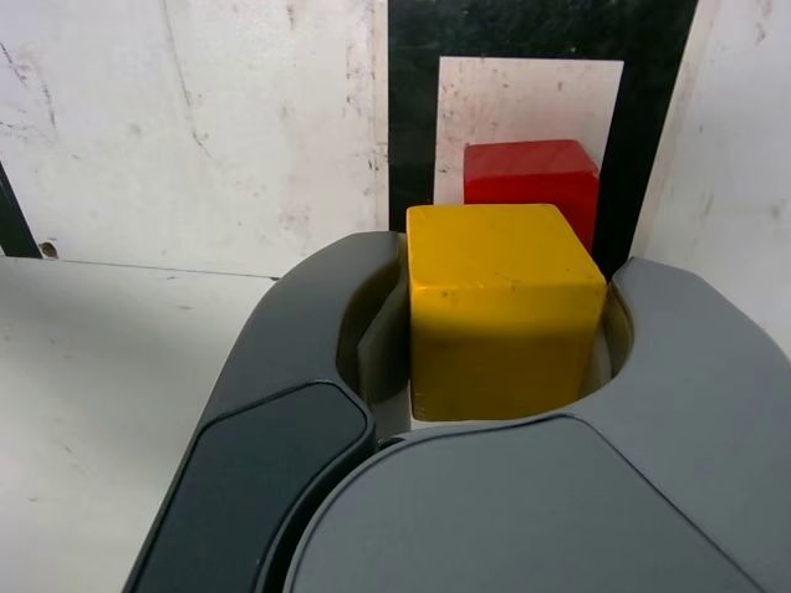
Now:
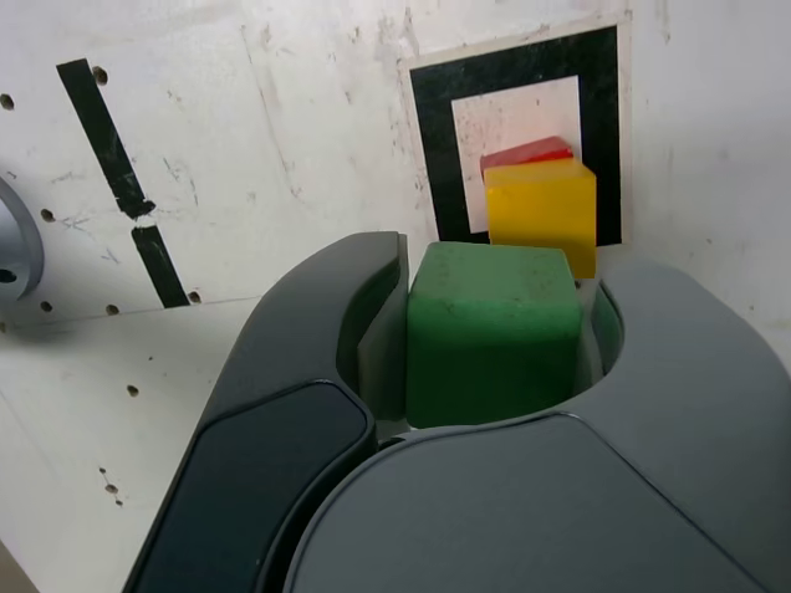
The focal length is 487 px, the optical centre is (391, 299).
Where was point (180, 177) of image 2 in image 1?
[28, 78]
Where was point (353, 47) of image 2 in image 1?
out of view
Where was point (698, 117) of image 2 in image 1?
[762, 157]
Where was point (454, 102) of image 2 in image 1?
[444, 59]
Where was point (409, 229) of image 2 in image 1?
[353, 221]
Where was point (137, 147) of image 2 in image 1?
out of view
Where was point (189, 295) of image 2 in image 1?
[41, 245]
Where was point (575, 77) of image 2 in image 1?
[619, 63]
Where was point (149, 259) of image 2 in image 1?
out of view
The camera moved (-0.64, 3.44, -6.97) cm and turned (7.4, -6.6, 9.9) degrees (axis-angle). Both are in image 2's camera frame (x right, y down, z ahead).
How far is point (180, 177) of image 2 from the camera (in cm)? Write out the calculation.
Match in image 1: (28, 78)
Lens distortion: small
Corrected for the turn = (28, 78) rotated by (-7.4, 6.6, -9.9) degrees = (97, 216)
Parallax in x = 97 - 180 = -83 px
Pixels from centre = 97 - 391 = -294 px
Depth = (focal length * move right - pixels from centre * move ahead) / parallax = (487 * (-0.64) - (-294) * (-6.97)) / (-83) = (-311.68 - 2049.18) / (-83) = -2360.86 / (-83) = 28.4 cm
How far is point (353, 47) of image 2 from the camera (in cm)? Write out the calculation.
Match in image 1: out of view, so can't triangulate
Estimated depth: about 23.8 cm
